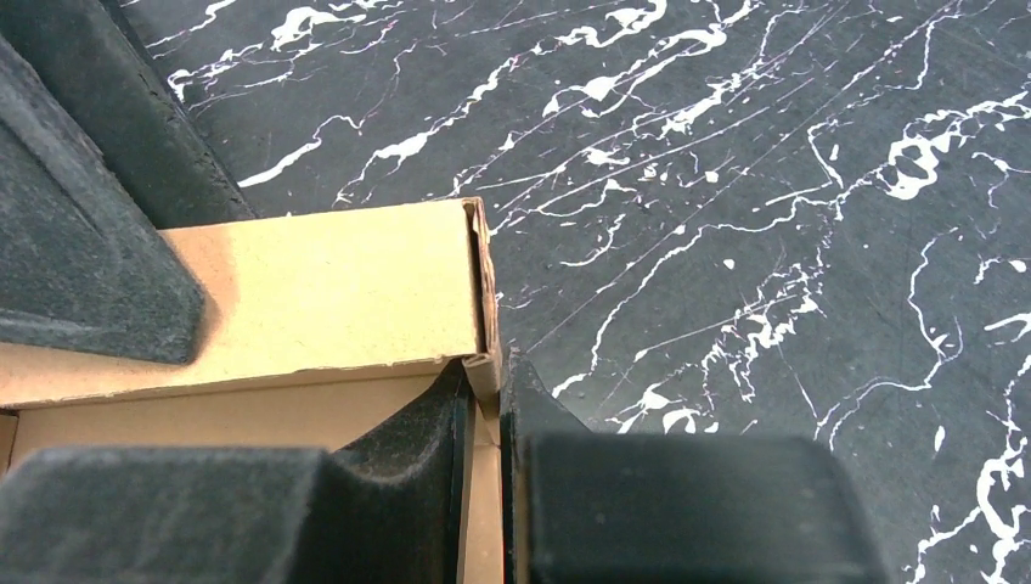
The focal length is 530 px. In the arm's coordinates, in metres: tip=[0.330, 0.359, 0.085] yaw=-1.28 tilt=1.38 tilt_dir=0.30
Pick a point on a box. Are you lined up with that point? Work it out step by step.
Box: pixel (349, 291)
Spot straight below the gripper: (488, 359)
Error right in the picture ≈ -0.017 m
Error up in the picture ≈ -0.014 m (measured in the arm's xy plane; from this camera angle, the point appears above the landing spot)
Picture right, in the arm's axes = (cos(yaw), sin(yaw)) = (cos(-1.28), sin(-1.28)) = (0.287, -0.958)
Picture up, in the arm's axes = (-sin(yaw), cos(yaw)) = (0.958, 0.287)
Move = error right × picture right + error up × picture up = -0.017 × (0.287, -0.958) + (-0.014) × (0.958, 0.287) = (-0.018, 0.012) m
New position = tip + move = (0.330, 0.359) + (-0.018, 0.012) = (0.312, 0.371) m
Distance to move = √((-0.018)² + 0.012²) = 0.022 m
Lined up (within 0.02 m)? 0.022 ≥ 0.02, so no
